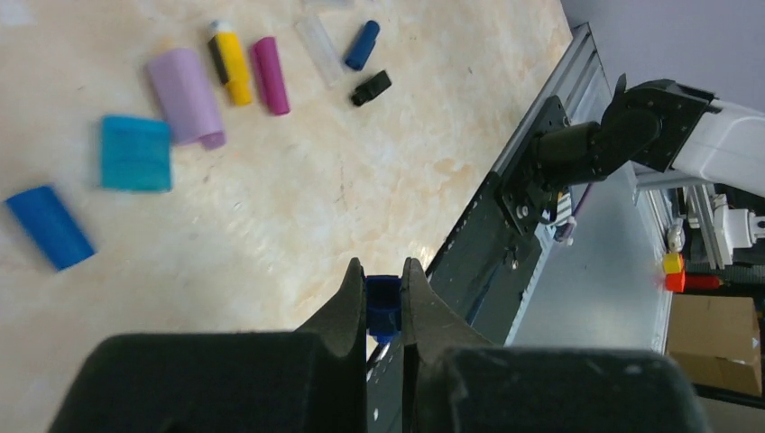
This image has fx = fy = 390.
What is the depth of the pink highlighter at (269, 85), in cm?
20.8
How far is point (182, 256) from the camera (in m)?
0.185
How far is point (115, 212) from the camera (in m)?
0.168
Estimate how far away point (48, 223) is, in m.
0.143
